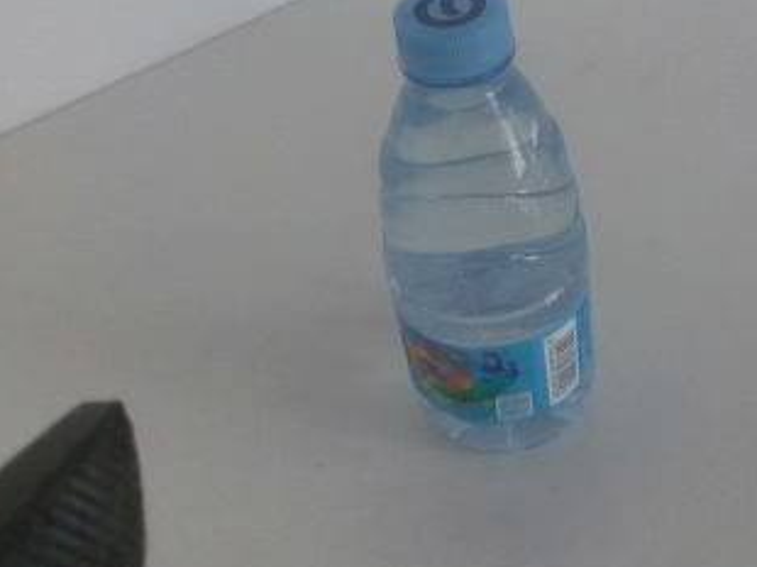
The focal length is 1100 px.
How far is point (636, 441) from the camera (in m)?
0.377
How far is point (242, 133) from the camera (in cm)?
54.1
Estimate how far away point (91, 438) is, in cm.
10.3
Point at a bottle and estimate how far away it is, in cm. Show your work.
Pixel: (482, 211)
Edges: (381, 225), (580, 206)
Span in pixels = √((580 − 381)² + (225 − 206)²) = 200 px
Real span ≈ 6.2 cm
Depth = focal length × real span / span in pixels = 1100 × 6.2 / 200 = 34.1 cm
